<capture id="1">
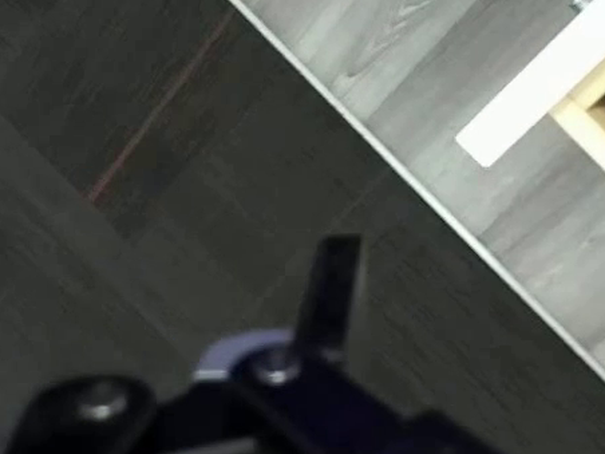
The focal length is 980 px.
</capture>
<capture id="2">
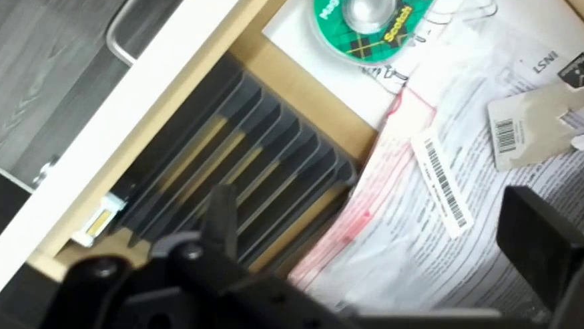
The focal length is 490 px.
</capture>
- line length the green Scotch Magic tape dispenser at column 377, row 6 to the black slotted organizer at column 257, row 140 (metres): 0.12
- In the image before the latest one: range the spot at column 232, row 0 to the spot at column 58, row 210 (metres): 0.51
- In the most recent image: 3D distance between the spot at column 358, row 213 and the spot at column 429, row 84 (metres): 0.10
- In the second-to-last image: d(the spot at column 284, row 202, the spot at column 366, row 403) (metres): 1.31
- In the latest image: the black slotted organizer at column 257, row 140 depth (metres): 0.34
